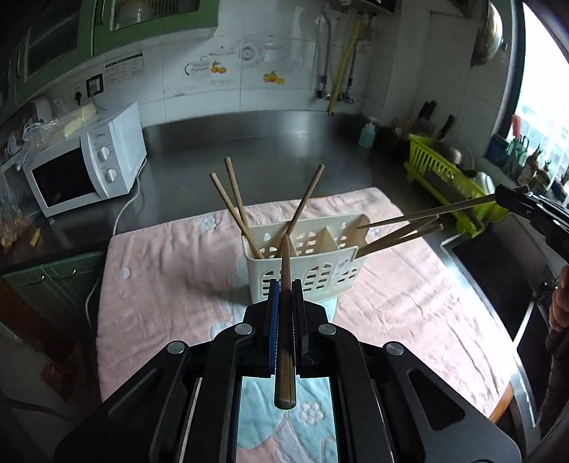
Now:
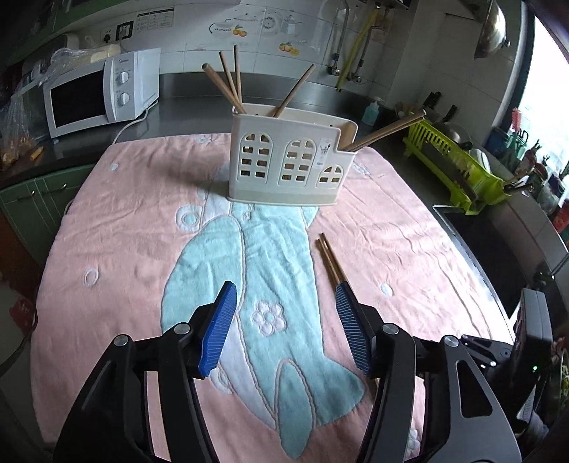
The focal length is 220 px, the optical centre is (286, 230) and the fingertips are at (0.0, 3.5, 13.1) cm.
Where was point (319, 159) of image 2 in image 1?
[337, 271]
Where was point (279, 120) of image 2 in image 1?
[295, 260]
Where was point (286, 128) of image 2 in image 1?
[303, 263]
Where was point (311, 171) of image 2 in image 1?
[330, 280]
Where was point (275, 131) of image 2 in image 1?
[292, 267]
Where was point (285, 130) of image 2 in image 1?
[303, 264]
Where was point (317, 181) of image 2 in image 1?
[335, 283]
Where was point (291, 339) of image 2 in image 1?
[328, 424]
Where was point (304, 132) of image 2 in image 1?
[321, 260]
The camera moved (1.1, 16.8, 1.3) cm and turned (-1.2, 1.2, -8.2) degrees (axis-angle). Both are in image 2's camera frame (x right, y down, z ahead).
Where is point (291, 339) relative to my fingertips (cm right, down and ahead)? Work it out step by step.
In image 1: (328, 424)
Lens distortion: too large to triangulate
Depth by eye: about 21.7 cm
Right of the camera: about 0.5 cm
Down from the camera: about 11.8 cm
From the fingertips = (right, down, depth) - fingertips = (0.5, 11.8, 21.7) - (0.0, 3.5, 13.1) = (0.5, 8.3, 8.6) cm
Between the fingers? no
